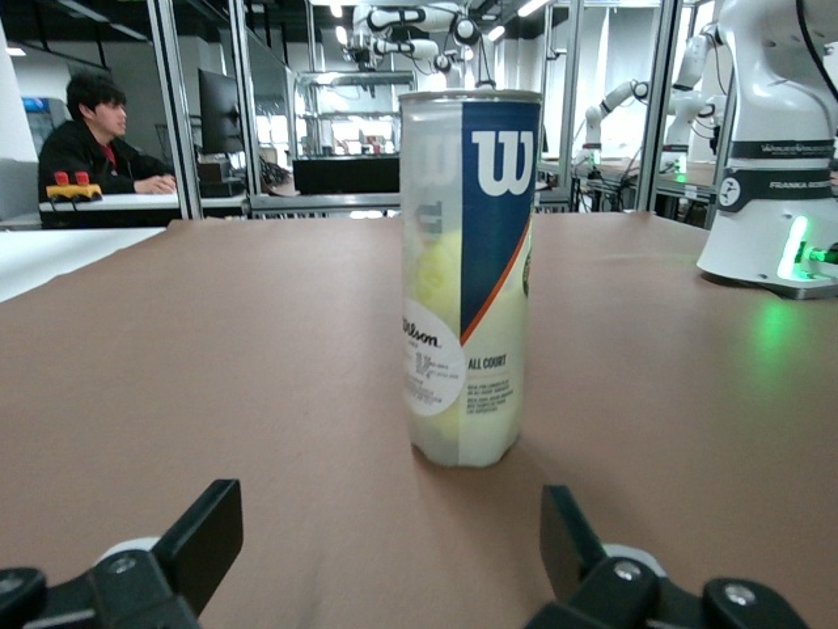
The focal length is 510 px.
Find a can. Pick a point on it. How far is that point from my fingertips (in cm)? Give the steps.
Where the fingertips would meet: at (391, 512), depth ~ 16.4 cm
Can: at (469, 151), depth ~ 24.2 cm
Ahead = object depth - fingertip depth = 24.2 - 16.4 = 7.8 cm
Right of the fingertips ~ 3.2 cm
Down from the fingertips ~ -14.3 cm
Total distance = sqrt(ahead**2 + right**2 + down**2) = sqrt(7.8**2 + 3.2**2 + (-14.3)**2) = 16.6 cm
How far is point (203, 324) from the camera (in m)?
0.568
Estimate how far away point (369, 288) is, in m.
0.690
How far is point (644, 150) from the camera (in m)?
1.295
